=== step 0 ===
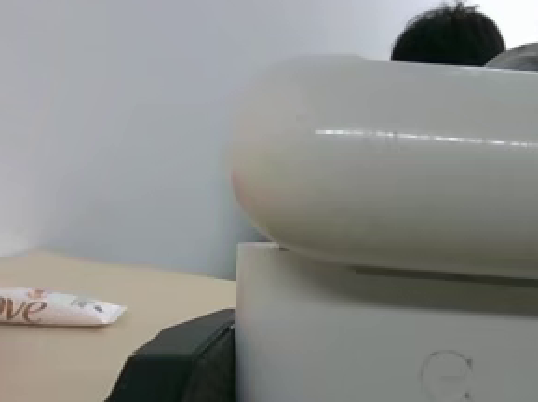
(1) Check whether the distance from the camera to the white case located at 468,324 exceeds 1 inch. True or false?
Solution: true
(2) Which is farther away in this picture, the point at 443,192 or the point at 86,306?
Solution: point at 86,306
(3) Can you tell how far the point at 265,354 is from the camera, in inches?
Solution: 3.4
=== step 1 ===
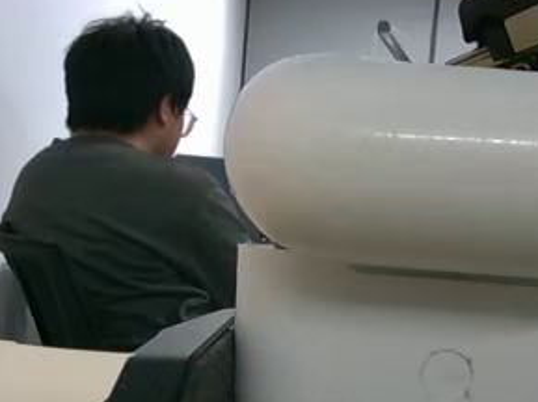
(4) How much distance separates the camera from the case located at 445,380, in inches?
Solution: 3.2
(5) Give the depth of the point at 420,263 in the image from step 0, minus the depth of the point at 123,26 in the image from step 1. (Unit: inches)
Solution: -41.7
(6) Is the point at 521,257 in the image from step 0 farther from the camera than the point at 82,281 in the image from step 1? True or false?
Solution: false
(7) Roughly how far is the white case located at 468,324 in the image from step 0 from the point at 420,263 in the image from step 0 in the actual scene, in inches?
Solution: 0.4
